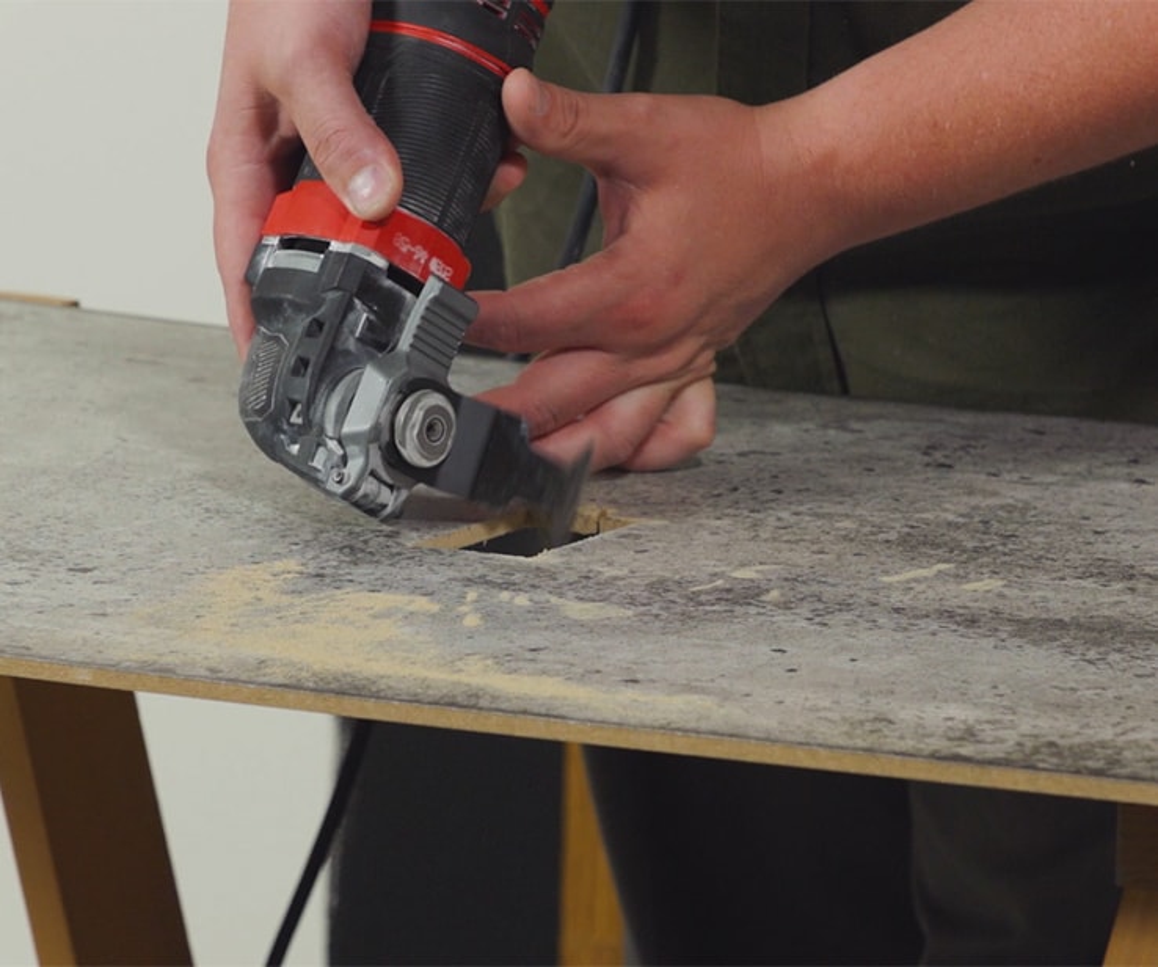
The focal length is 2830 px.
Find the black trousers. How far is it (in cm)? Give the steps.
Position in the image: (713, 864)
Edges: (342, 845), (1114, 889)
Size in the image = √((1114 - 342)² + (889 - 845)²) = 773 px
Real size ≈ 34.7 cm
Distance from the camera = focal length · real size / size in the image = 2830 · 34.7 / 773 = 127.0 cm
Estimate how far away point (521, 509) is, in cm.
86.7
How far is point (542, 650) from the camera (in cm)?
73.0
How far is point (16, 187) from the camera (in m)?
1.49
